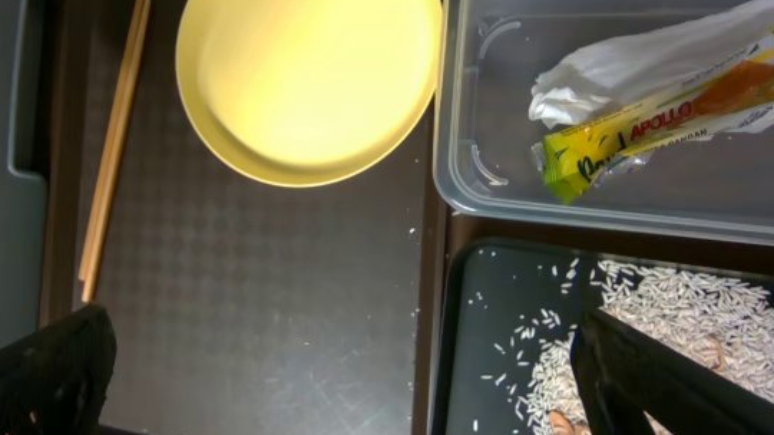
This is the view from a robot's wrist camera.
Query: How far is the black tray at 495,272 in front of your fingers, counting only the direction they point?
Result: 16.8cm
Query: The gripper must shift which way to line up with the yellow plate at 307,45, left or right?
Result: left
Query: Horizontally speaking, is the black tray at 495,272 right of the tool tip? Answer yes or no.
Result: yes
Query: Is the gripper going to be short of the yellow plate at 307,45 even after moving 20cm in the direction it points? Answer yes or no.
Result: yes
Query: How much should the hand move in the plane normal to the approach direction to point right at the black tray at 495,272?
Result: right: 9.7cm; down: 10.2cm
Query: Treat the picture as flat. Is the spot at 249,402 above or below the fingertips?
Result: below
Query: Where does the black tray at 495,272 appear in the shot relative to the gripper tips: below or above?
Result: above
